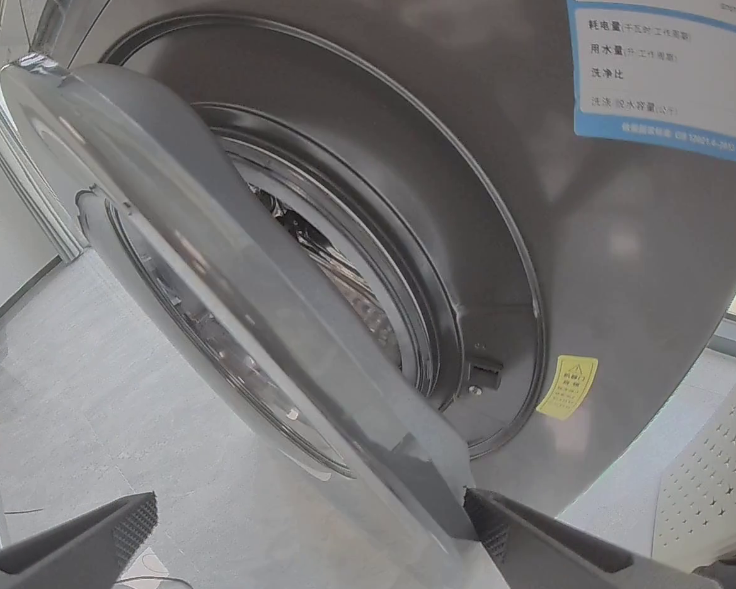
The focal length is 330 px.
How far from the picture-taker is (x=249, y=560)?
0.465 metres

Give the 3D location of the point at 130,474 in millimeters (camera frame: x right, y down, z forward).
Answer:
(-611, 472, 637)

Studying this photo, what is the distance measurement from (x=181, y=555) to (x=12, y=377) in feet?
5.930

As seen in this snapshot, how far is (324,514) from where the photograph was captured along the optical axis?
0.528 metres

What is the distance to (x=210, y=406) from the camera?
0.776 meters

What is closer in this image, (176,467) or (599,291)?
(599,291)

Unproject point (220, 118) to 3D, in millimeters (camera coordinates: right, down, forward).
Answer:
(-72, -94, 150)

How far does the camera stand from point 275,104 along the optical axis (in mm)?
129

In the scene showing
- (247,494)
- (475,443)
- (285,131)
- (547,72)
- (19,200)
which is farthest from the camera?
(19,200)

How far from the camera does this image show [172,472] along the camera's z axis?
24.85 inches

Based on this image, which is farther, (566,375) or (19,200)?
(19,200)

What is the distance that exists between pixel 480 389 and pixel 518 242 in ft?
0.360

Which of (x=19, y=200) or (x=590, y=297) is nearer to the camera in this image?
(x=590, y=297)

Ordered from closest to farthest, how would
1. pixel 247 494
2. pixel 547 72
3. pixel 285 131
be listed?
pixel 547 72 → pixel 285 131 → pixel 247 494

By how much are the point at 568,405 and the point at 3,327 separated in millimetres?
3804

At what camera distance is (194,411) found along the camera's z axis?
30.44 inches

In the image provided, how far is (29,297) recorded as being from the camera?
2.178 meters

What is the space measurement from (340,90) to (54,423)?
4.829 feet

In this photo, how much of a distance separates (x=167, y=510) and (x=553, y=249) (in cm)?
84.2

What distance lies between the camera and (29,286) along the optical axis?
226.8 cm

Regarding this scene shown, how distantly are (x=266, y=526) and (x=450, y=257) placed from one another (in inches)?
24.87

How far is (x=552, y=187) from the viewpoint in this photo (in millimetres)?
102

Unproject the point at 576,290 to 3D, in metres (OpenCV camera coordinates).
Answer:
(0.081, -0.003, 0.121)
